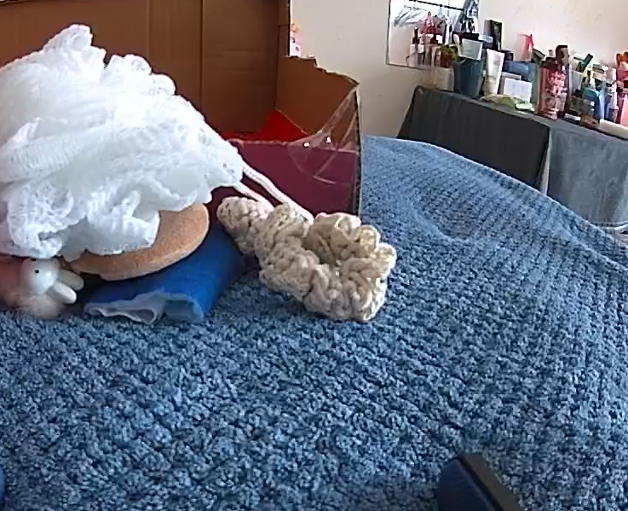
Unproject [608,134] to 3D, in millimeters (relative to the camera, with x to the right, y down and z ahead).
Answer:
(829, -348, 1264)

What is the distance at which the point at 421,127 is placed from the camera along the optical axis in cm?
145.2

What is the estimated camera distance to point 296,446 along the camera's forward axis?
11.4cm

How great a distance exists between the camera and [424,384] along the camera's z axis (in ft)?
0.47

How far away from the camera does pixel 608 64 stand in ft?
5.30

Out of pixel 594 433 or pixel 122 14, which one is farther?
pixel 122 14

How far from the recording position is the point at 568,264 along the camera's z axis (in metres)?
0.25

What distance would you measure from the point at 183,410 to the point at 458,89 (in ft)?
4.72

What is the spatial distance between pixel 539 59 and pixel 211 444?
165.4cm

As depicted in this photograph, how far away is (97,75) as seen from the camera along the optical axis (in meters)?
0.14

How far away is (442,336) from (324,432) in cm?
6.6

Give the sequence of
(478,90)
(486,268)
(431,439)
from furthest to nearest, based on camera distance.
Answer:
1. (478,90)
2. (486,268)
3. (431,439)

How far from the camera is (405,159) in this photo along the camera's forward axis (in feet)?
1.47

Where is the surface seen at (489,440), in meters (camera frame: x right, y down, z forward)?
(0.046, 0.045, 0.123)

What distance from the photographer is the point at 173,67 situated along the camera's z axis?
1.453ft

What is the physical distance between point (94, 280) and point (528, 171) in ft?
3.17

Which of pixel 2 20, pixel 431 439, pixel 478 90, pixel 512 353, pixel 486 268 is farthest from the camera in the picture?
pixel 478 90

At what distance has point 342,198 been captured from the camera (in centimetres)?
24.7

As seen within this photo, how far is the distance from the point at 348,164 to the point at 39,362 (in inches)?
6.22

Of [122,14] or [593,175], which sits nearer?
[122,14]

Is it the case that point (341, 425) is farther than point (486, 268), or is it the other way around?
point (486, 268)

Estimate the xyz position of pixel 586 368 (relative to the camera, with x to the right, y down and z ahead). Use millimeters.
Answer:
(94, 35, 157)

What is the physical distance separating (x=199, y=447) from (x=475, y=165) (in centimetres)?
42.7
